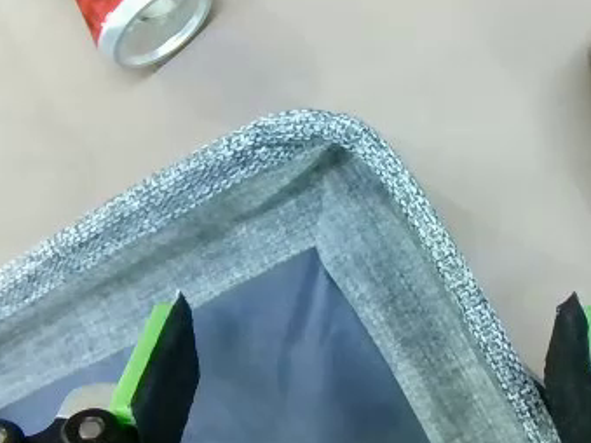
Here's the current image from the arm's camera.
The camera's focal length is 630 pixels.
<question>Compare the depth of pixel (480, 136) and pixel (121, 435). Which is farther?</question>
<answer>pixel (480, 136)</answer>
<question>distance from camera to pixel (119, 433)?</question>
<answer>0.099m</answer>
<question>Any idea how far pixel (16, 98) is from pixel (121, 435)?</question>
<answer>0.223m</answer>
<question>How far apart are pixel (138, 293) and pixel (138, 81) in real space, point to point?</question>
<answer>0.090m</answer>
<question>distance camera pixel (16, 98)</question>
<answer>0.274m</answer>
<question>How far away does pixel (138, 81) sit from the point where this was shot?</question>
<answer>0.260m</answer>
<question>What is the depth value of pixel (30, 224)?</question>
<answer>0.271m</answer>
